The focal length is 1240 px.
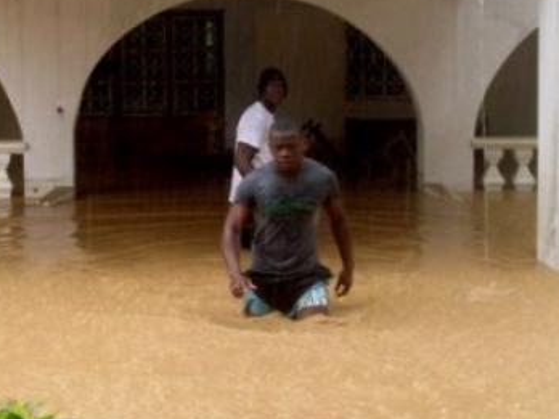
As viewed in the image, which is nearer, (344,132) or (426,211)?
(426,211)

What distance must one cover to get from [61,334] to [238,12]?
10010 millimetres

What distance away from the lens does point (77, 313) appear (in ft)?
25.0

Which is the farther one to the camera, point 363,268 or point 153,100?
point 153,100

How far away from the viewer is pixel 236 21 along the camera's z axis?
54.4 feet

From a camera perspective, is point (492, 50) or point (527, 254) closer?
point (527, 254)

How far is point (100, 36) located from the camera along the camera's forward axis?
41.6ft

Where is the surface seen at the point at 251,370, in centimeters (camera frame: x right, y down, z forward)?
(-14, 81, 630)

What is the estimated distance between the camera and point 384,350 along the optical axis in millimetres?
6692

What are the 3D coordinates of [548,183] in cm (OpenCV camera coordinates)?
(192, -19, 893)

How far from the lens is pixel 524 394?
6012 mm

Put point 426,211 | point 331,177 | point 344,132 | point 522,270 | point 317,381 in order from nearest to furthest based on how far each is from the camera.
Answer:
point 317,381 → point 331,177 → point 522,270 → point 426,211 → point 344,132

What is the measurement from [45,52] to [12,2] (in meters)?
0.62

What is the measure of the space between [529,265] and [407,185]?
4887 mm

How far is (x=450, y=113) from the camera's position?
42.4 ft

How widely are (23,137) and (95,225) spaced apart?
2.16 meters

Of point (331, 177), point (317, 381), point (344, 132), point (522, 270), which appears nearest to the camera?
point (317, 381)

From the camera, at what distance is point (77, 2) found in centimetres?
1265

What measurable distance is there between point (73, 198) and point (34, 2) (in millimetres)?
2065

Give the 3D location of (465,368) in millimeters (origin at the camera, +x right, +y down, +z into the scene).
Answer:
(946, 810, 6420)

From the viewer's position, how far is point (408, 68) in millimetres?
12908

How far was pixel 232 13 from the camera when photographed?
16548 mm

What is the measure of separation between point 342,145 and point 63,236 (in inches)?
260
